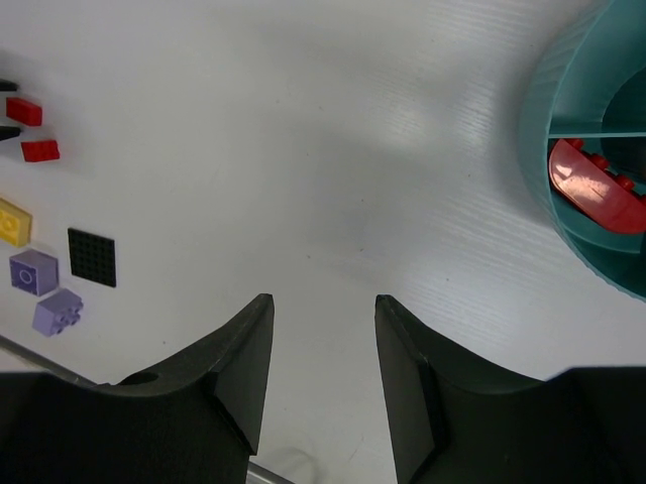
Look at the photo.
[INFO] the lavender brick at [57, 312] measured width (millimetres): 32
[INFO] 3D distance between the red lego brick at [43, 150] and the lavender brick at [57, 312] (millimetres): 144
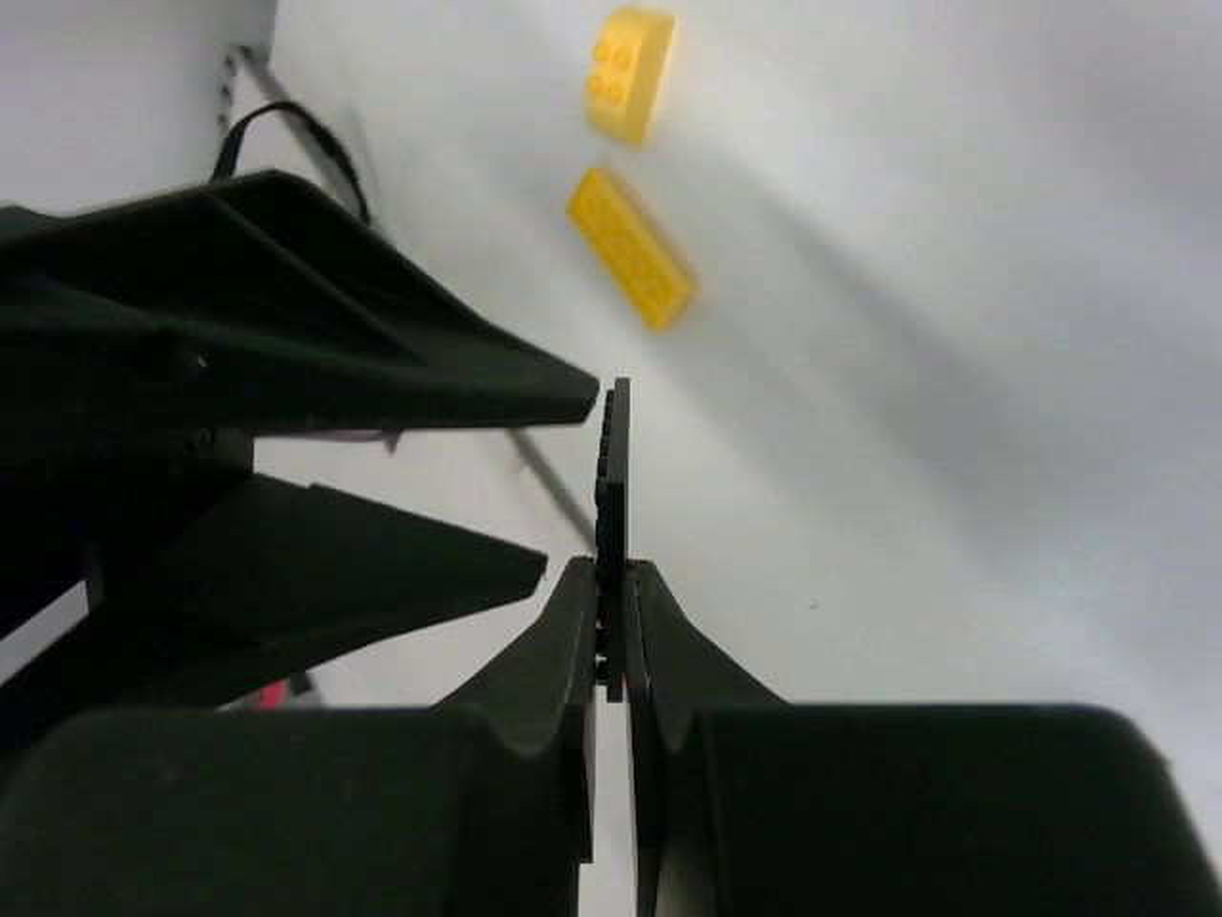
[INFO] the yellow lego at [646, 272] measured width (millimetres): 33
